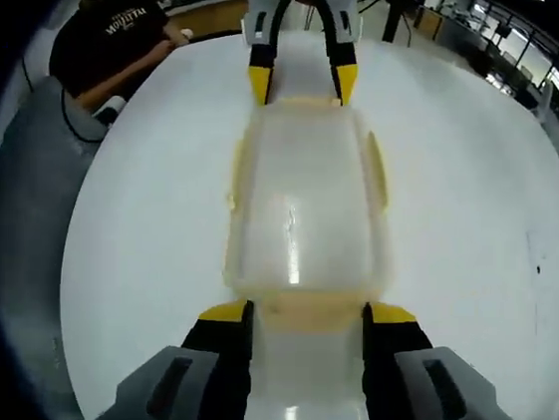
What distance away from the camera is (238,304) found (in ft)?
0.33

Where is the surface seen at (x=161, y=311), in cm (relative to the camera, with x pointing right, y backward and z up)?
(-8.9, -12.6, -7.4)

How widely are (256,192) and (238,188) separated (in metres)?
0.01

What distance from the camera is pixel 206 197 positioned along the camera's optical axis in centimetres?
16.1

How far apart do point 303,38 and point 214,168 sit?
0.33 metres

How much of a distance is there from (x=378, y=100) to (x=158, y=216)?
26.0 centimetres

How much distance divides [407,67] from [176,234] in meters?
0.41

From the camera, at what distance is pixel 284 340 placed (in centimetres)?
11.5

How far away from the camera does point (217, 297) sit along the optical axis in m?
0.13

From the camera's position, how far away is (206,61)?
273mm

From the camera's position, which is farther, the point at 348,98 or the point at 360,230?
the point at 348,98

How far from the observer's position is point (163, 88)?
0.25m

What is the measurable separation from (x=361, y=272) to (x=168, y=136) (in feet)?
0.73

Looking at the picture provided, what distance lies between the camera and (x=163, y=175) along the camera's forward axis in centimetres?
17.4

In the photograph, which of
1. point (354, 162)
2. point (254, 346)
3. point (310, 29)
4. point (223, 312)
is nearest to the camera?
point (223, 312)

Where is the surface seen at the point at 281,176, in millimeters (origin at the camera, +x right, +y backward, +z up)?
(1, -163, 26)

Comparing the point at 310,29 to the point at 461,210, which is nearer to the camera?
the point at 461,210

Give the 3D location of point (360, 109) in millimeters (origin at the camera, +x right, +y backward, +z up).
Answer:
(85, -198, 110)

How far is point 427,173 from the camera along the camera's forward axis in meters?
0.16

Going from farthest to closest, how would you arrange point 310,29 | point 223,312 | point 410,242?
point 310,29 > point 410,242 > point 223,312

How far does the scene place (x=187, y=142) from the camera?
18.9cm

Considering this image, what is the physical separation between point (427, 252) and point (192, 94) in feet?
1.01
